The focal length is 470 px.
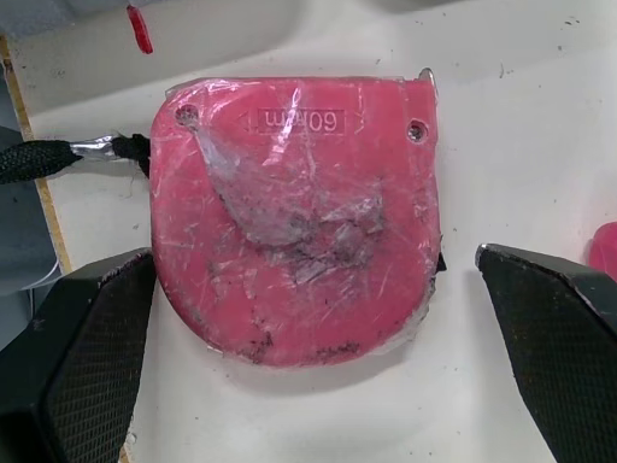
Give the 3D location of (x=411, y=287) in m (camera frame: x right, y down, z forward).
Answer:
(0.020, 0.011, 0.093)

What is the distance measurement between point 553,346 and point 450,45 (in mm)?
71

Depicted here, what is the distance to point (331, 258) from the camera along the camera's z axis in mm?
89

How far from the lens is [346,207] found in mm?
88

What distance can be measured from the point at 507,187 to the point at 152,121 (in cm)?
8.3

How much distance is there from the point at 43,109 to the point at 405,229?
0.08 metres

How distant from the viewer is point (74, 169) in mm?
96

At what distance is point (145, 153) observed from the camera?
0.322 ft

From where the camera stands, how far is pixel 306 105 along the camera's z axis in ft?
0.29

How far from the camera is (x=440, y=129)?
11.1cm

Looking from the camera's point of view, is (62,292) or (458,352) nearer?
(62,292)

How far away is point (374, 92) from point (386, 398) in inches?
2.60

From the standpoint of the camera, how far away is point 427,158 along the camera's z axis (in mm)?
92

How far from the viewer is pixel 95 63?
3.81 inches

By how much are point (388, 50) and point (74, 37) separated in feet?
0.23

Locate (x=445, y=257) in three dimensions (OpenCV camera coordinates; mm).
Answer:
(31, 6, 110)

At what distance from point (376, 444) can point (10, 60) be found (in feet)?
0.37

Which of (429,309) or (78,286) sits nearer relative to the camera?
(78,286)

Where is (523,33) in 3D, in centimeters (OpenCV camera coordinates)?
(5.2, -4.8, 11.6)

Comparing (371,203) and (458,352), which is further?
(458,352)

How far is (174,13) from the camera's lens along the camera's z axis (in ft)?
0.33
